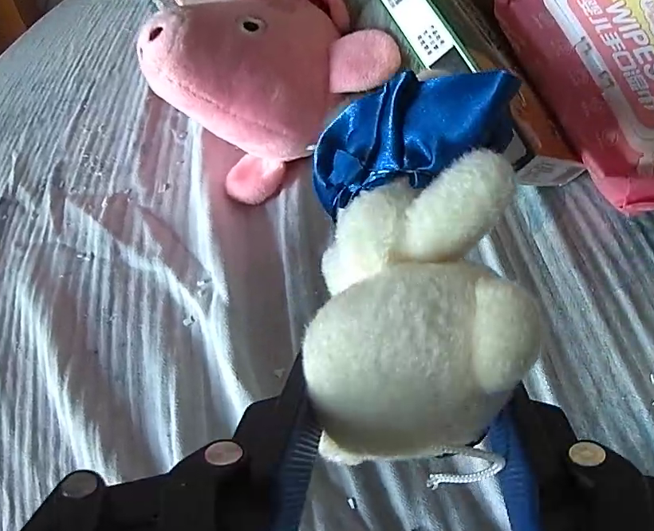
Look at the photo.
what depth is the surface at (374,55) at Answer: 0.204 m
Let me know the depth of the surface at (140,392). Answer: 0.193 m
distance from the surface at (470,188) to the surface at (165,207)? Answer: 0.198 m
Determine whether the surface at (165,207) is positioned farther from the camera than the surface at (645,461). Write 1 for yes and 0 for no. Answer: 1
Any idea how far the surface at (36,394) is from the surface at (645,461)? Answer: 0.260 m
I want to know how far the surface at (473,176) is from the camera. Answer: 0.091 m
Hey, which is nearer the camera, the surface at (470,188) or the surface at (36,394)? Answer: the surface at (470,188)
